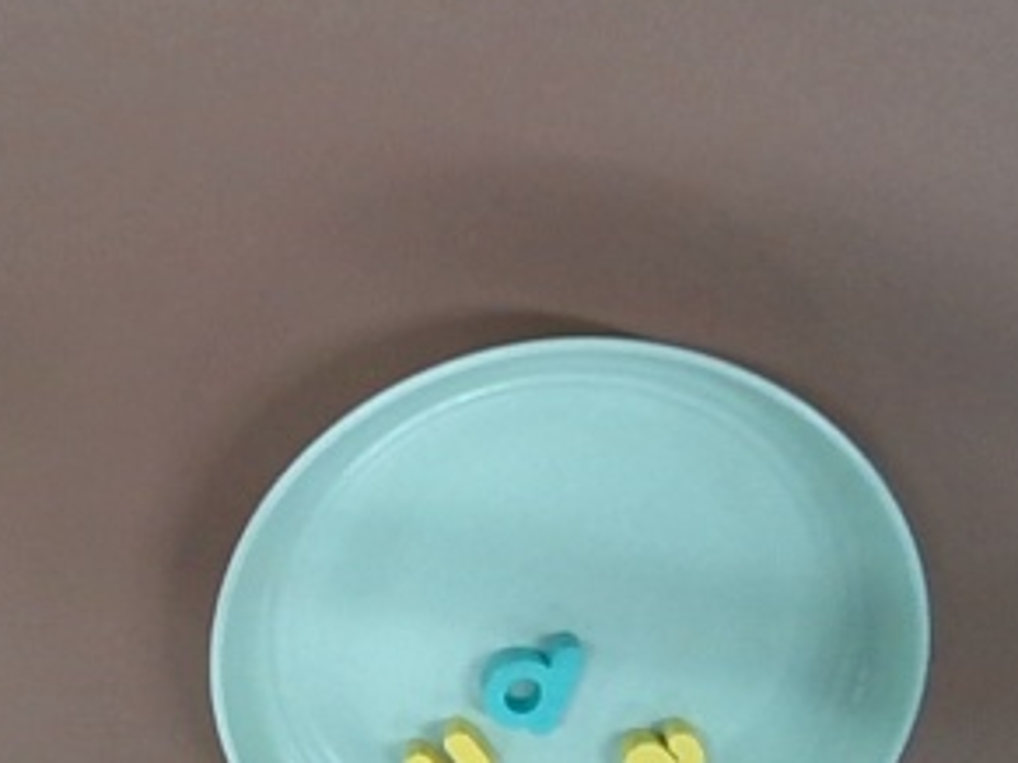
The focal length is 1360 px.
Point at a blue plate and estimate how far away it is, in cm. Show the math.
Pixel: (634, 498)
Endpoints: (215, 649), (925, 649)
Span in the image = 925 - 215 = 710 px
Actual span ≈ 19.6 cm
Distance = focal length × actual span / span in the image = 1360 × 19.6 / 710 = 37.5 cm
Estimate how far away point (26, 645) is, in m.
0.401
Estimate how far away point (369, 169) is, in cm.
35.1
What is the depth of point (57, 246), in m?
0.359
